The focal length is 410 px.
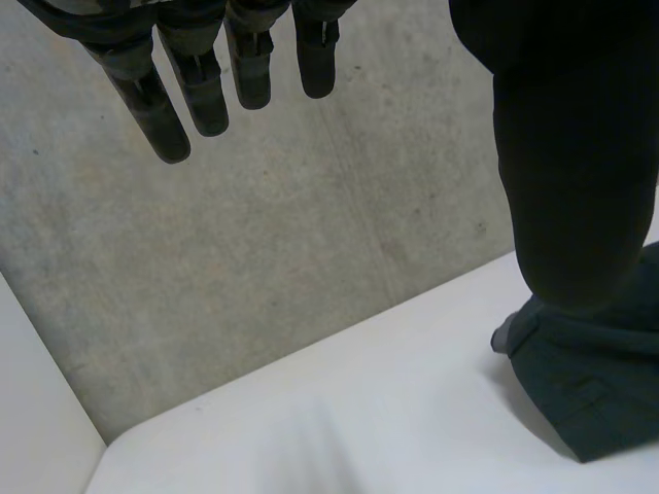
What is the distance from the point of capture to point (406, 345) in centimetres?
62.2

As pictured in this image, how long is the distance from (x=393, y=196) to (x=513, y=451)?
46.7 cm

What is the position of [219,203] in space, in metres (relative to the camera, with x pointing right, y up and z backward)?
(-0.183, 0.078, -0.670)

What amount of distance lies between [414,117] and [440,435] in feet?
1.726

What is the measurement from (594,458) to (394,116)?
1.862 feet

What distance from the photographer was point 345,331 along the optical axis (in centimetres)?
74.4

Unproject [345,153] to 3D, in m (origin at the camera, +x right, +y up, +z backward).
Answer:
(0.026, 0.168, -0.703)

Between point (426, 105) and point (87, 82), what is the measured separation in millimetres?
550

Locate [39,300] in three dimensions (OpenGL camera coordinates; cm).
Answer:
(-45.9, -7.8, -63.2)

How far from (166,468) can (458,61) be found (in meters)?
0.801

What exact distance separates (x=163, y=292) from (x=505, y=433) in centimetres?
54.1

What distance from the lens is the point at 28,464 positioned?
0.509 meters

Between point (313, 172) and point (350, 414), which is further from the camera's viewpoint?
point (313, 172)

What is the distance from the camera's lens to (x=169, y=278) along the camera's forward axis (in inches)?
26.43

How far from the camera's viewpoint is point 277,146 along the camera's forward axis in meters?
0.675

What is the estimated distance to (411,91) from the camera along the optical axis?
0.711m

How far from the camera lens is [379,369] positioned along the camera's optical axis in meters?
0.584

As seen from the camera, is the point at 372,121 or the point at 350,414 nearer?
the point at 350,414

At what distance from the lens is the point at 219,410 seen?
0.639m

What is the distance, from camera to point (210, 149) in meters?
0.653

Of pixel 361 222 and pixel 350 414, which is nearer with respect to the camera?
pixel 350 414
